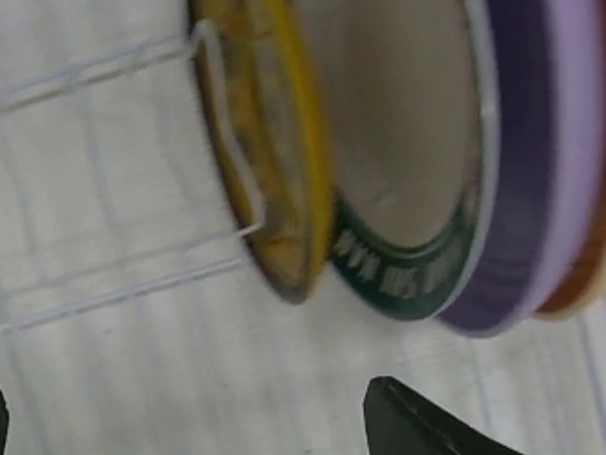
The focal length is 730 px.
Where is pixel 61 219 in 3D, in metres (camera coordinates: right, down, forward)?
(-0.125, -0.005, 0.367)

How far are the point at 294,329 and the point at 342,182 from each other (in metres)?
0.085

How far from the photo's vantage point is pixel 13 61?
365 mm

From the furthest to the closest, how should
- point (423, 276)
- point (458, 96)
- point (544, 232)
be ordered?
point (423, 276)
point (458, 96)
point (544, 232)

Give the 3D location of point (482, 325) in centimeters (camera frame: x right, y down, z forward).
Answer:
(5.5, 3.1, 23.2)

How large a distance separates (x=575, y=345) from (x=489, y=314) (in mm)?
166

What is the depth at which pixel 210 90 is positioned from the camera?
0.341 meters

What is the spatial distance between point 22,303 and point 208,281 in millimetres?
100

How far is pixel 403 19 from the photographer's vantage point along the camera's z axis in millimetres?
254

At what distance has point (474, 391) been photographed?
37.0 cm

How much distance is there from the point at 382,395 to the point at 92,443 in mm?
276

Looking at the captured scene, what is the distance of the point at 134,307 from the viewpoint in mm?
368

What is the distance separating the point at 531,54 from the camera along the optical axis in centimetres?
18.1

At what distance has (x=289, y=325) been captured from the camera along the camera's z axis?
0.369m

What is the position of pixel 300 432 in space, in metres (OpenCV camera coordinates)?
(-0.001, 0.106, 0.370)

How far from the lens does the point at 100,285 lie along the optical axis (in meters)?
0.368

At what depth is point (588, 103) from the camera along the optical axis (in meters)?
0.176

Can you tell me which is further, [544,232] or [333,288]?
[333,288]

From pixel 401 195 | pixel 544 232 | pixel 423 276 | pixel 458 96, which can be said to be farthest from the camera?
pixel 401 195

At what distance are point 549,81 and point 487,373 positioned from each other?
0.222m

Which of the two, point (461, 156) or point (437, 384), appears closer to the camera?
point (461, 156)
